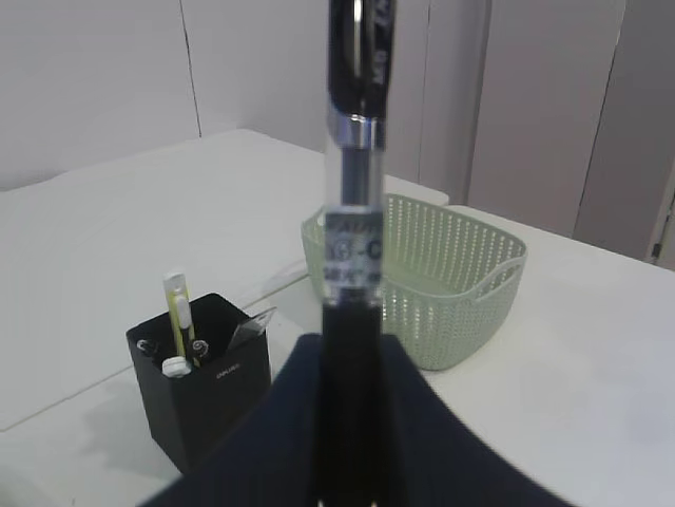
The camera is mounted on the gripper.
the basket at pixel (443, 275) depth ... 58.2 centimetres
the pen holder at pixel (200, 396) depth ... 34.5 centimetres
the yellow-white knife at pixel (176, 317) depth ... 39.0 centimetres
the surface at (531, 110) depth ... 160.4 centimetres
